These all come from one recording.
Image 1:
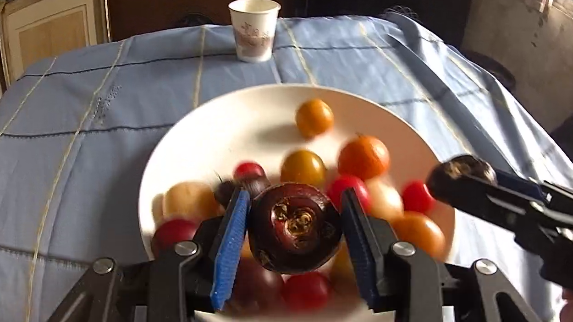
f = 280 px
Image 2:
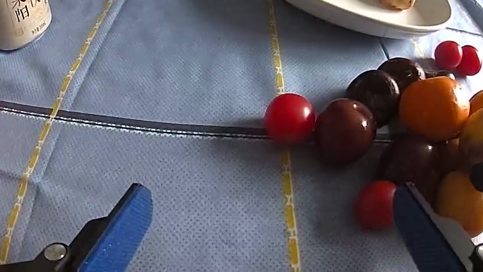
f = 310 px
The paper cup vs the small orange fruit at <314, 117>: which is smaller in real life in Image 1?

The small orange fruit.

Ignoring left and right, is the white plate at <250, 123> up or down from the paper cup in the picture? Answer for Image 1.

Down.

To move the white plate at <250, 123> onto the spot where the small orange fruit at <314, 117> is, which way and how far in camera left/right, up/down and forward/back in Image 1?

Right: 63mm; up: 6mm; back: 20mm.

